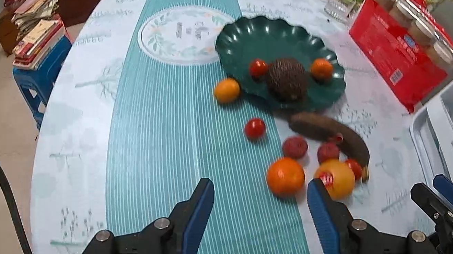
- I'm trying to tell which is farther from the camera, the smaller orange at pixel (285, 177) or the dark green scalloped plate.
- the dark green scalloped plate
- How much jaw opening does the smaller orange at pixel (285, 177) require?
- 44mm
- how far apart the smaller orange at pixel (285, 177) and the browned banana at pixel (315, 126)
- 97mm
